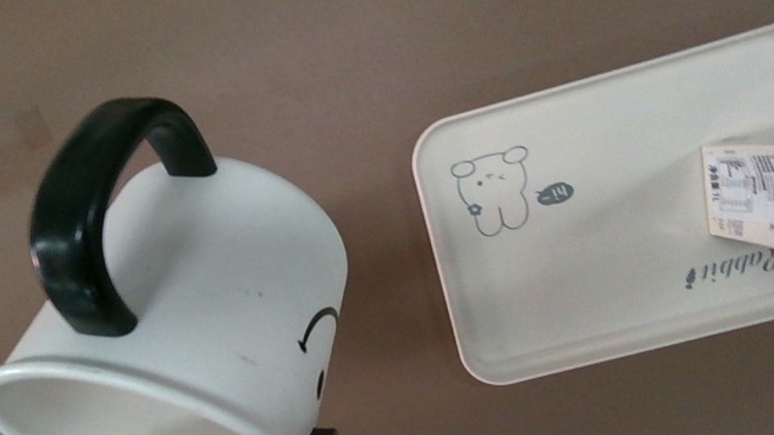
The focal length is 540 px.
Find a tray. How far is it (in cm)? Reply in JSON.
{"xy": [578, 258], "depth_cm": 42.0}
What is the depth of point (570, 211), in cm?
41.3
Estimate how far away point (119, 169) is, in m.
0.11
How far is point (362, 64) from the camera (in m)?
0.40
